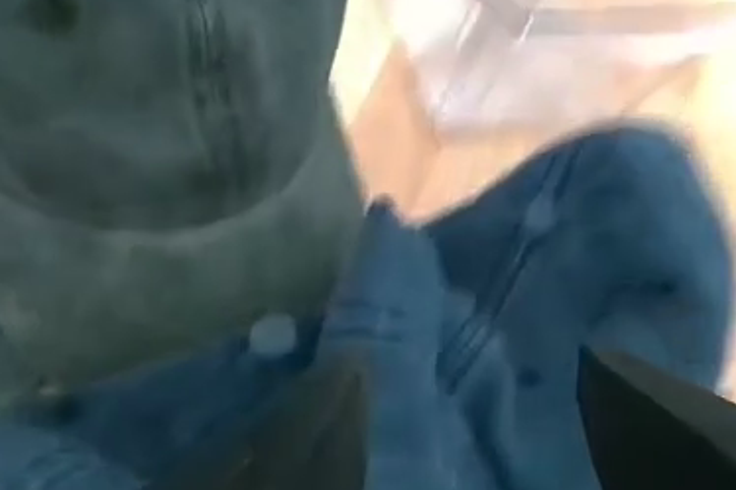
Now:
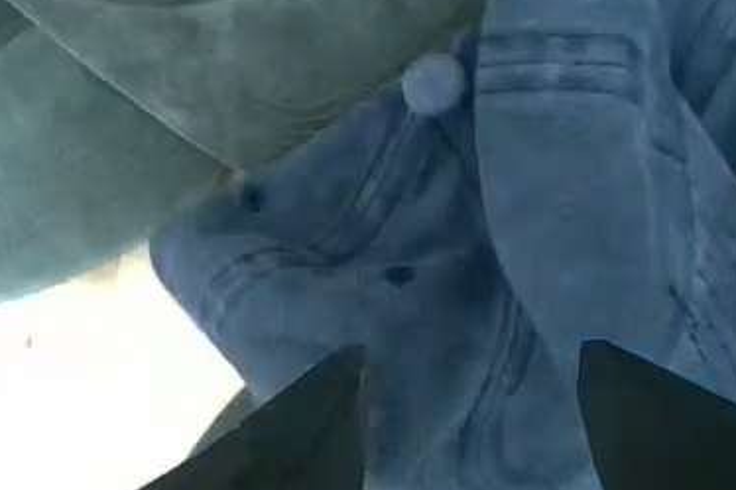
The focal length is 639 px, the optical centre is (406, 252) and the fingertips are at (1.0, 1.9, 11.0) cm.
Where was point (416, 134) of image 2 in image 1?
[253, 371]
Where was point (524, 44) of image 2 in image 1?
[366, 309]
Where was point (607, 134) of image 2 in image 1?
[412, 371]
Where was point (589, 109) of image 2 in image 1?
[403, 353]
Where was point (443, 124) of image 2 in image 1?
[270, 369]
